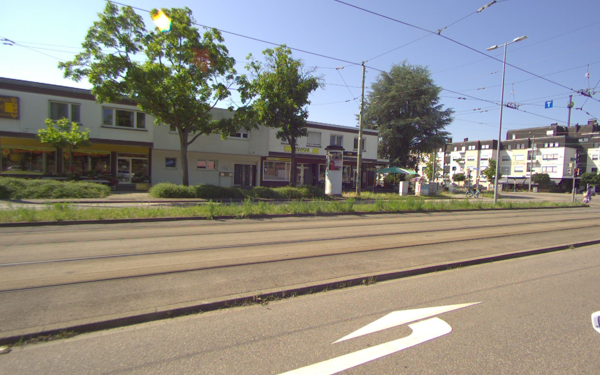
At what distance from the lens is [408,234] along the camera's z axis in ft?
29.2

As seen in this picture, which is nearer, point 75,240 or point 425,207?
point 75,240

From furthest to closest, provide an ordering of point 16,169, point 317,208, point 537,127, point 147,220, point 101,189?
1. point 537,127
2. point 16,169
3. point 101,189
4. point 317,208
5. point 147,220

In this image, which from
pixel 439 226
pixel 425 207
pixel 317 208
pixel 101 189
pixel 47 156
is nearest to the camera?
pixel 439 226

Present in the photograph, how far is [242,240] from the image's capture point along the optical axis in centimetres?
733

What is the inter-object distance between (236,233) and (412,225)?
5.99 m

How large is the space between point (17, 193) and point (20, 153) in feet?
45.7

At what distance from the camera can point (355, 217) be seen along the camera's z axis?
12135mm

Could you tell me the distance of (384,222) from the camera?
11.2m

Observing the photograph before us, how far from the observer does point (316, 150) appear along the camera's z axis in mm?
33100

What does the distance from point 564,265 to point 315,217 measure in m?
7.25

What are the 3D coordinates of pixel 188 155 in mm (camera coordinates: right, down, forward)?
(-10057, -2821, 28595)

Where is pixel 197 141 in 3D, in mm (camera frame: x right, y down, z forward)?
(-8741, -3775, 27024)

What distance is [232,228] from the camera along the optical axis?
29.3 feet

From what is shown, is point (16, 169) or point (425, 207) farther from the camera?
point (16, 169)

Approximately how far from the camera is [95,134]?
925 inches

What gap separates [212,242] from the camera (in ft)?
23.0

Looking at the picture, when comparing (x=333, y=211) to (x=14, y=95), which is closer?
(x=333, y=211)

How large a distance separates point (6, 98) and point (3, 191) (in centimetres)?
925

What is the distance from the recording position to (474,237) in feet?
29.1

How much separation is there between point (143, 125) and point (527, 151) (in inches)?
3396

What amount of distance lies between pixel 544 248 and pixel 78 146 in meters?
29.1

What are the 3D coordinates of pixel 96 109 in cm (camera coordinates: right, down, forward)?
(-1506, -556, 2342)
